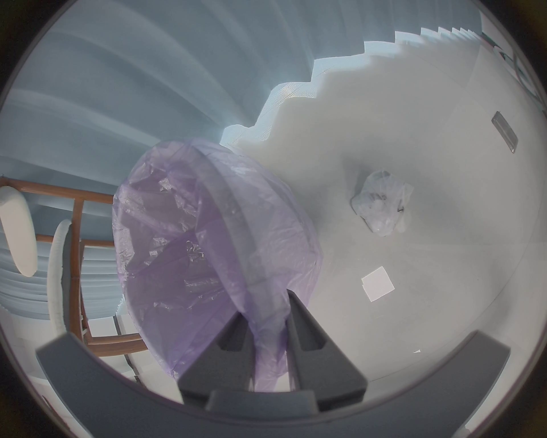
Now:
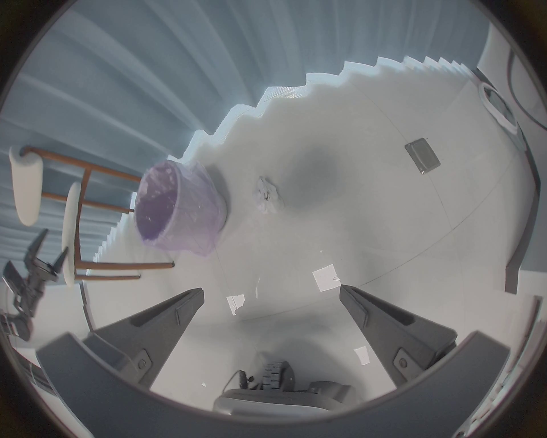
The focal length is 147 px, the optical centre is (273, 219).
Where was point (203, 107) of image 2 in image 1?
[238, 86]
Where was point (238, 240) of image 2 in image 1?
[333, 283]
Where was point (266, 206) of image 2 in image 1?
[395, 222]
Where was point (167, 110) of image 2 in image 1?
[183, 100]
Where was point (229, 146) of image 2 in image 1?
[284, 139]
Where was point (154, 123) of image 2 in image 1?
[166, 119]
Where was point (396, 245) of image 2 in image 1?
out of view
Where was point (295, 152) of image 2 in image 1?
[396, 134]
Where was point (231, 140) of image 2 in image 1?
[285, 130]
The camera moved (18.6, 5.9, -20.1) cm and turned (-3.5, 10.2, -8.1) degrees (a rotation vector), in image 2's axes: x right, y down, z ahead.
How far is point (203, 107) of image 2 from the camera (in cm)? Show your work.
In image 1: (238, 86)
Lens distortion: too large to triangulate
Depth by eye ≈ 46.8 cm
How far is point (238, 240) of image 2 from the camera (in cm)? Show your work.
In image 1: (333, 283)
Lens distortion: too large to triangulate
Depth by eye ≈ 52.0 cm
